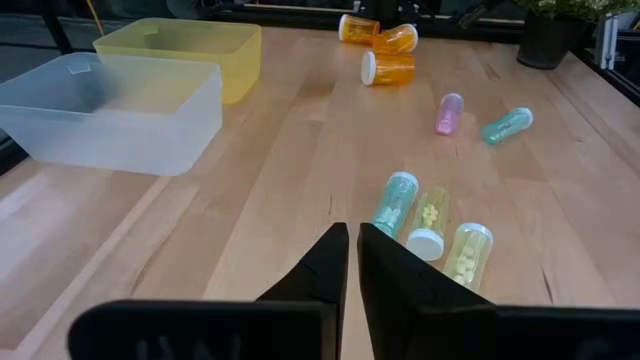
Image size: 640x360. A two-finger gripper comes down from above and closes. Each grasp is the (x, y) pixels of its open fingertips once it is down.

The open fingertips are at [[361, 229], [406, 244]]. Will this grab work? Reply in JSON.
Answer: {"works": false, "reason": "blocked"}

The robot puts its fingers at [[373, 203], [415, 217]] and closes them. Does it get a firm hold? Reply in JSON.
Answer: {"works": true}

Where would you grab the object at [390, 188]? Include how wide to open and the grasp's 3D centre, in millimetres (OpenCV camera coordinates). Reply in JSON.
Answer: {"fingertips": [[359, 200], [432, 213]], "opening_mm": 64, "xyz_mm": [64, 21, 286]}

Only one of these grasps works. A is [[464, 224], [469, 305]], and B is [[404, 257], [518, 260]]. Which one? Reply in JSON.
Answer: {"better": "A", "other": "blocked"}

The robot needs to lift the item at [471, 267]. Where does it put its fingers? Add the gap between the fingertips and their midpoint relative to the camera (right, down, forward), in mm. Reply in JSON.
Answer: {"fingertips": [[455, 224], [474, 303]], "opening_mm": 73, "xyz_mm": [108, 58, 246]}

